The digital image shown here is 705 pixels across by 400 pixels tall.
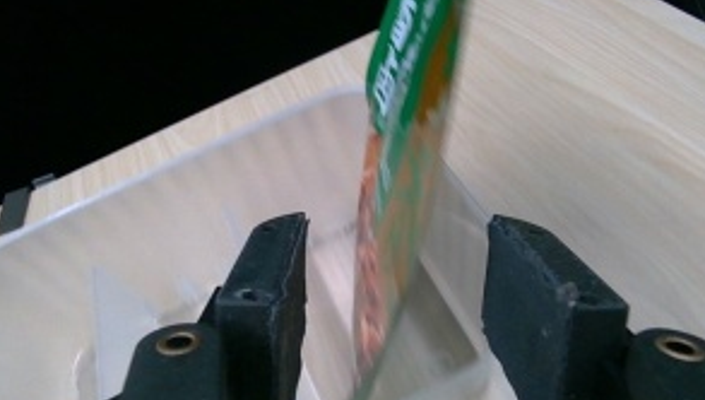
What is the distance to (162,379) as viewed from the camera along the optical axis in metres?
0.061

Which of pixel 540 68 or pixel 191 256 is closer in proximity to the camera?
pixel 191 256

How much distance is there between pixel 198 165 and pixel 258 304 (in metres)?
0.205

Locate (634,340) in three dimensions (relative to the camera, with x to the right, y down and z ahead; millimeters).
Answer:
(37, 18, 68)

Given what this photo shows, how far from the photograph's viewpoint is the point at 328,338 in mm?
281

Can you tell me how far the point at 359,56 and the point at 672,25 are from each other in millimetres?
232

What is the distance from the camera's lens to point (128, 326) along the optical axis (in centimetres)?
29.4

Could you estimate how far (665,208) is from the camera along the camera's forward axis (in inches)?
11.30

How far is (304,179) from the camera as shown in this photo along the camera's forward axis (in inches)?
11.59

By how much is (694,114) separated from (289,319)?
33.7 cm

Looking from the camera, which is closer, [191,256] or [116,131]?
[191,256]

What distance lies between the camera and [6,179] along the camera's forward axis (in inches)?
34.91

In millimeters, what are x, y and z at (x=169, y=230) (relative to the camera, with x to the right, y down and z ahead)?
(-98, 16, 279)

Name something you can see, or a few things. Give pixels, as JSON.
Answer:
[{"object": "blurred bag", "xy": [412, 119]}]

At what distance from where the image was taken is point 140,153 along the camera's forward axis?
1.383 feet

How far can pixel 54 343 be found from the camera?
11.34 inches

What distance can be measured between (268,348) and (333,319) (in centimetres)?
22.2

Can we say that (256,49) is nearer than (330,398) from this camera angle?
No
